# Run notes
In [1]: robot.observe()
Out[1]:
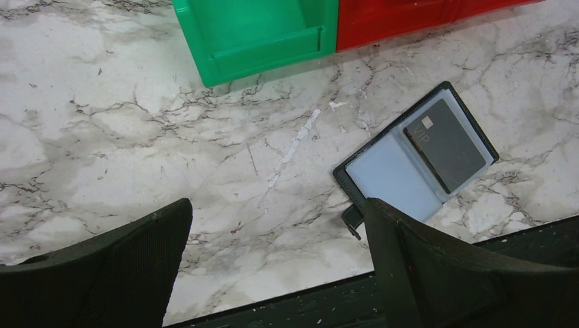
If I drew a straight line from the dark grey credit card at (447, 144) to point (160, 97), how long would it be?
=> ~28.4cm
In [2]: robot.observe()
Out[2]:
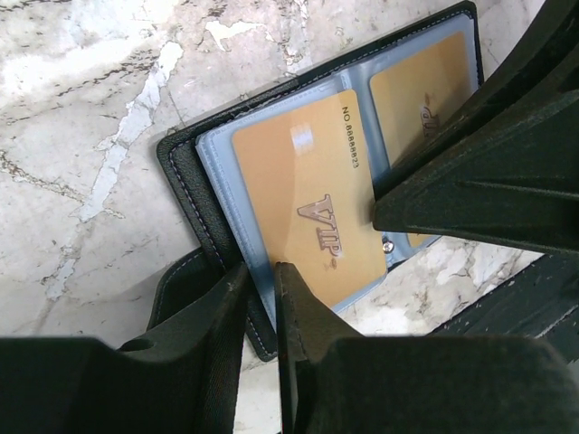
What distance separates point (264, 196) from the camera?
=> ~14.2cm
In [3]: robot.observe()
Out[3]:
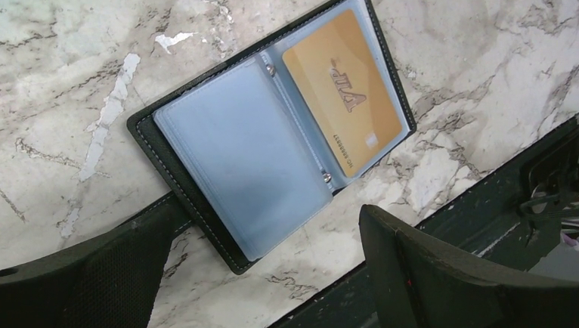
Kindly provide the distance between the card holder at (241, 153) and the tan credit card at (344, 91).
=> ~7.2cm
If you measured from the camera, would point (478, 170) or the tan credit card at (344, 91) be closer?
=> The tan credit card at (344, 91)
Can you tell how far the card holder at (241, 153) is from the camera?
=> ~17.2cm
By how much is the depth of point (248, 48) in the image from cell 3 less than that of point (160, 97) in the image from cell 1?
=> 9.7cm
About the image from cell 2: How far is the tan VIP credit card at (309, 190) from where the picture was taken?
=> ~15.1cm
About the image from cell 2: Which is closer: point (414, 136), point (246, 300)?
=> Point (246, 300)
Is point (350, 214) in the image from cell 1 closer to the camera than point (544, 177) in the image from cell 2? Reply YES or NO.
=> NO
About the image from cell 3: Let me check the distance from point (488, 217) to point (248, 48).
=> ~26.6cm
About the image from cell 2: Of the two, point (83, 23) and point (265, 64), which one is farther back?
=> Point (265, 64)
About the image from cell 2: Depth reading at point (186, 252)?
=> ~14.2cm
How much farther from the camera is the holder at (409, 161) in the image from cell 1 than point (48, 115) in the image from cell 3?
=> 16.2cm
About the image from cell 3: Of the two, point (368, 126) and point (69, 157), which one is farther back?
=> Point (368, 126)
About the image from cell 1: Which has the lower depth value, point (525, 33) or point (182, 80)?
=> Point (182, 80)
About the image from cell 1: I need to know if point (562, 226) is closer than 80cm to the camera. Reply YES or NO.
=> YES
